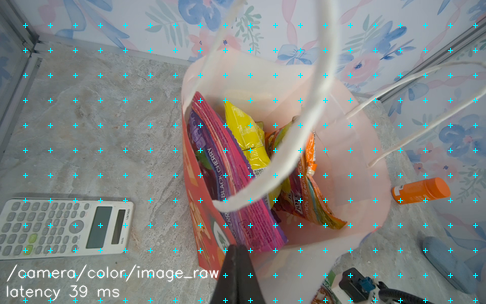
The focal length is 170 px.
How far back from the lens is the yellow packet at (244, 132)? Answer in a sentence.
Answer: The yellow packet at (244, 132) lies at roughly 176 mm from the camera.
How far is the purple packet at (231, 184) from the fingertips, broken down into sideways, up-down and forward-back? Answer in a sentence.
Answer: Seen from the gripper's frame, the fingertips reach the purple packet at (231, 184) by moving 5 mm left, 11 mm up and 47 mm forward.
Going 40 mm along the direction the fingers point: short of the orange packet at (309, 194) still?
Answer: Yes
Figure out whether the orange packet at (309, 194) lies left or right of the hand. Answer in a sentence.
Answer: Aligning the TCP with the orange packet at (309, 194) requires a shift to the right.
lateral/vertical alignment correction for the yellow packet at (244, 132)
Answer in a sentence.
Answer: Aiming the tool tip at the yellow packet at (244, 132) without moving forward requires 8 mm right and 29 mm up.
